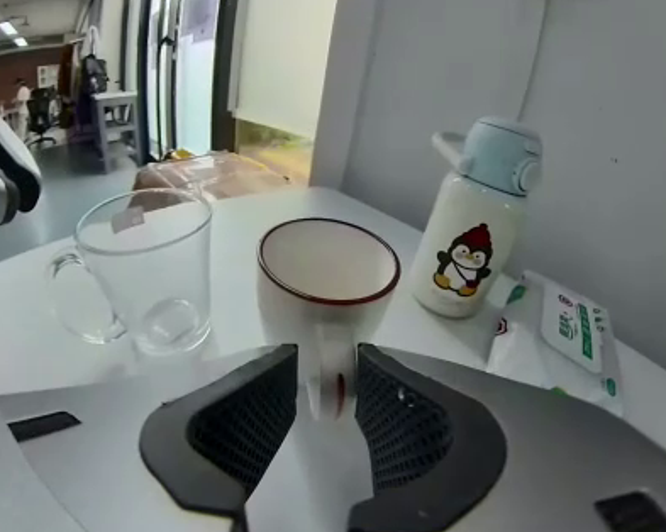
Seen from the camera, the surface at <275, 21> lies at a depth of 75cm.
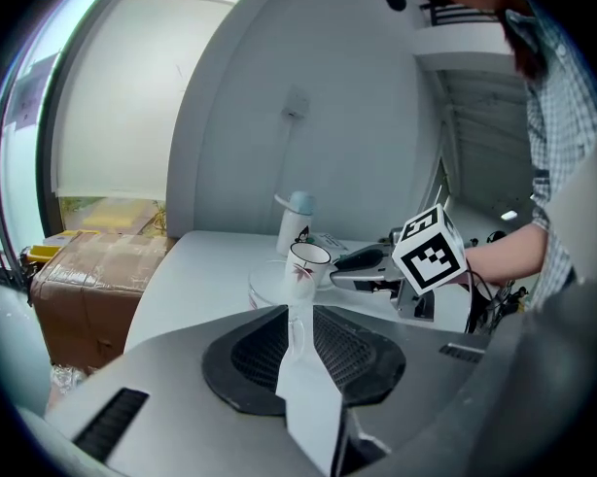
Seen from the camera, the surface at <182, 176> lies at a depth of 35cm.
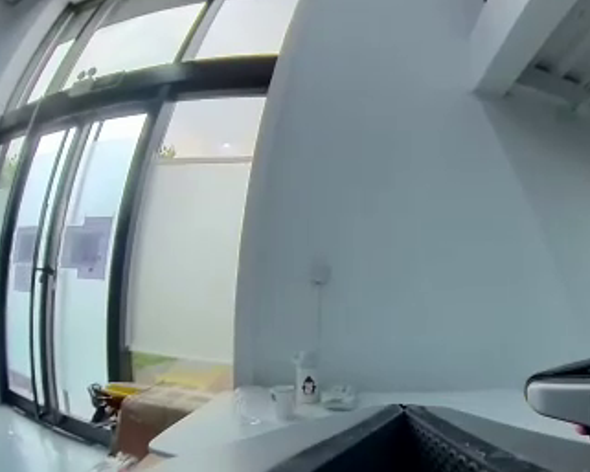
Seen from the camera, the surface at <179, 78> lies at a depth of 196cm.
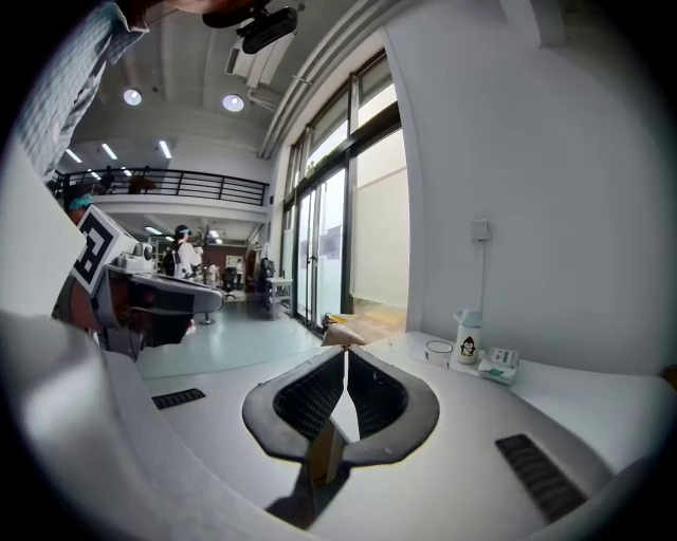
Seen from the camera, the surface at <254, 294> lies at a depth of 340cm.
